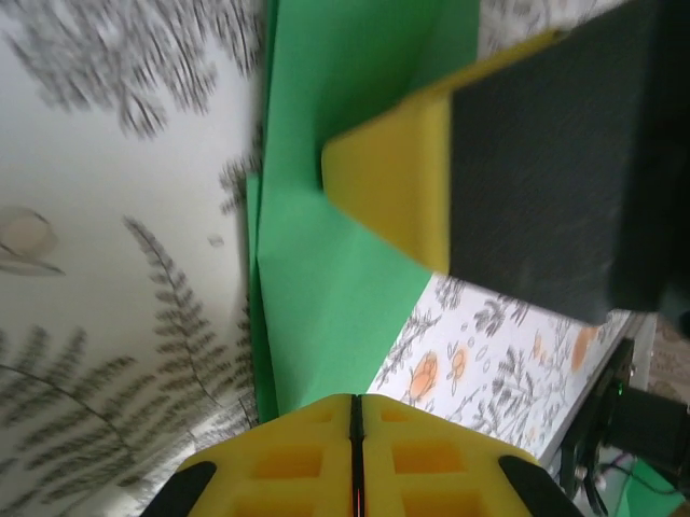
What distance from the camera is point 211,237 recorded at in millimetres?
90

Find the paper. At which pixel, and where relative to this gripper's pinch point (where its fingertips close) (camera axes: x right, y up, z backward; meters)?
(334, 269), offset (-0.006, 0.031, -0.022)

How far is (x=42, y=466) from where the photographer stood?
0.074m

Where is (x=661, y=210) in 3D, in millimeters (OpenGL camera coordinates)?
(59, 9, -79)

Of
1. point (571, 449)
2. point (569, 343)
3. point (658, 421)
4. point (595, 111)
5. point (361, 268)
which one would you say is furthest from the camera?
point (658, 421)

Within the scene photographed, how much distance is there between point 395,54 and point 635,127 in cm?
7.0

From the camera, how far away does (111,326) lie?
0.078m

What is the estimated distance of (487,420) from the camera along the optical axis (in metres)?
0.220

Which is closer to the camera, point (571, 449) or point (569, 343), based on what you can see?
point (569, 343)

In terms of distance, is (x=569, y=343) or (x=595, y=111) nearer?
(x=595, y=111)

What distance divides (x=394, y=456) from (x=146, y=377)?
52 millimetres

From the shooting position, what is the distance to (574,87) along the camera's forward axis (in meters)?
0.069

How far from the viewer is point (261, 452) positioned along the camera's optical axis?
67mm

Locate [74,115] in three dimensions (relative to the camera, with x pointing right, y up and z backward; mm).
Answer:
(-45, 24, -69)

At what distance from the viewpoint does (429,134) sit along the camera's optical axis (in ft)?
0.250

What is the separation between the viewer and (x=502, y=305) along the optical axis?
20.8cm

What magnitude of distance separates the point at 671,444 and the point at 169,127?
0.454 meters

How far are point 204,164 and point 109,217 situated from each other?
0.069 feet
